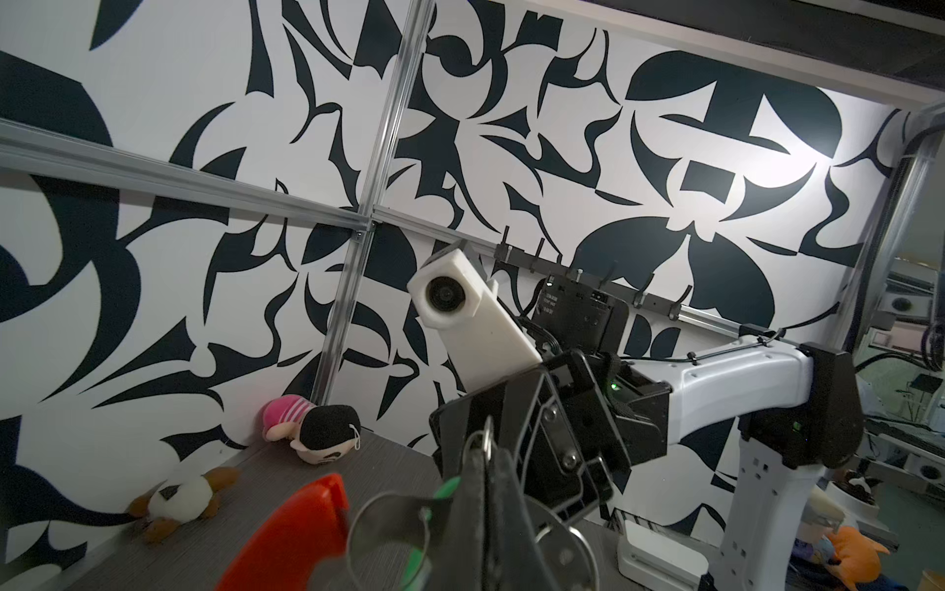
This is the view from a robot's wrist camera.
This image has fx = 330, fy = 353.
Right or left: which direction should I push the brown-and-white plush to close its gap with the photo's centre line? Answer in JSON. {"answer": "right"}
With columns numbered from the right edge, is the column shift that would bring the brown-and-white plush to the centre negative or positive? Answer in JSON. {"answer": "negative"}
